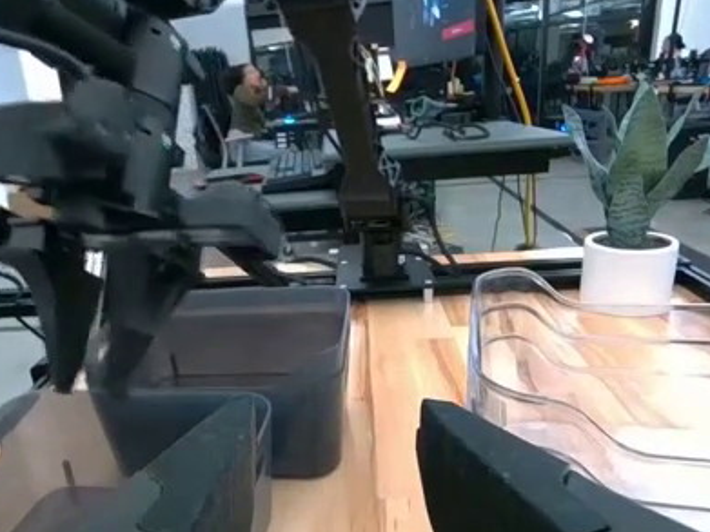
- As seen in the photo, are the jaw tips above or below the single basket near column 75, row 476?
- above
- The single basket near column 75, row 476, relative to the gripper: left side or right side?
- left
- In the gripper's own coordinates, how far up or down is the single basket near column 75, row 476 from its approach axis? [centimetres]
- 22.0 centimetres down
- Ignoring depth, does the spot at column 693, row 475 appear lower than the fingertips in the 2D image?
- yes
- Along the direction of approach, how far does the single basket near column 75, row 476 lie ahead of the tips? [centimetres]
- about 28.6 centimetres
